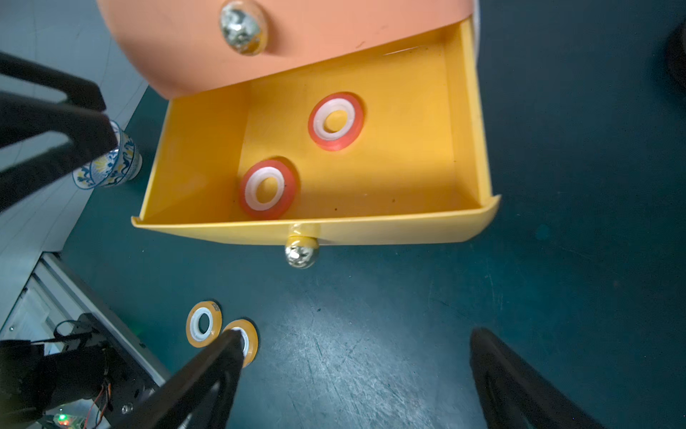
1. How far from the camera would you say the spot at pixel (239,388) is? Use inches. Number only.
11.7
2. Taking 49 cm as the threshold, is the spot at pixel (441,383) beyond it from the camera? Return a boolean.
False
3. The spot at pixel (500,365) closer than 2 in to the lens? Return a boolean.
False
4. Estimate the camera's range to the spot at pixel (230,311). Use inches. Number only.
12.9
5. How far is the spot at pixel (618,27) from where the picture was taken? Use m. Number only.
0.266
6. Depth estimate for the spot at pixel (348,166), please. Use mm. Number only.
214
